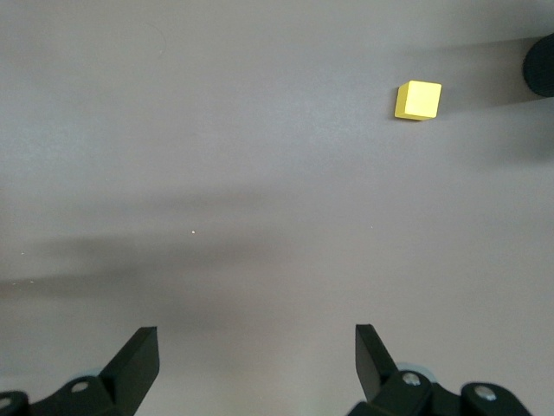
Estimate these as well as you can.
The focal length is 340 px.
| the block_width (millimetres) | 64 |
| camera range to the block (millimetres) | 504 |
